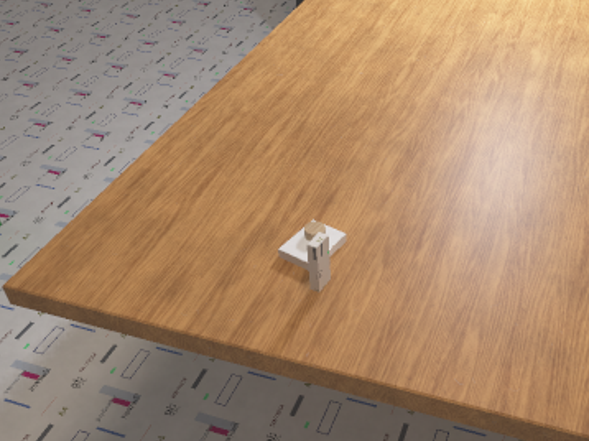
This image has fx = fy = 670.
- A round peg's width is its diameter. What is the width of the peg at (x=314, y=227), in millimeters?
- about 23 millimeters
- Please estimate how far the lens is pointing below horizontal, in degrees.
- about 37 deg
